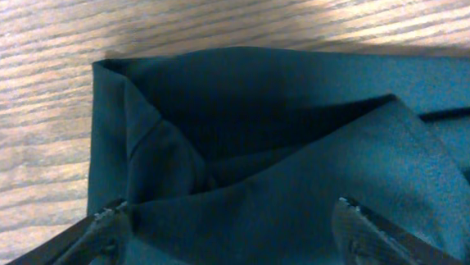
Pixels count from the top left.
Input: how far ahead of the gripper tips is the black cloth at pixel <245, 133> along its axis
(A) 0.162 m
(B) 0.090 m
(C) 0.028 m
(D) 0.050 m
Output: (D) 0.050 m
